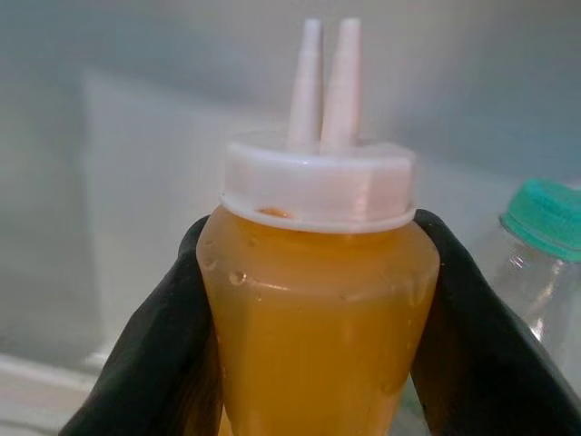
Could you estimate how far pixel (318, 223) is from the camera in cm? A rough figure will do.
Answer: 6 cm.
How far would I have to move to get from pixel (318, 223) to pixel (259, 234) in a straight line in cm? A rough figure will do.
Answer: 1 cm.
Estimate how far pixel (231, 407) lies from pixel (320, 304) in the physical scene. In cm, please. A rough figure will do.
Answer: 3 cm.
How far away from the viewer does pixel (167, 292) sit in cm? A rough figure will do.
Answer: 6 cm.
Tell me how far it is between pixel (213, 299) and pixel (493, 294). In cm, please. A rough figure will do.
Answer: 5 cm.
Is pixel (493, 294) nearer than 9 cm to the camera or not? Write 1 for yes and 0 for no.
Answer: 1
Is distance camera to pixel (259, 234) smaller than 3 cm? Write 1 for yes and 0 for no.
Answer: 0
Estimate the distance from the camera to pixel (320, 304). In cm, please. A rough figure will do.
Answer: 6 cm.
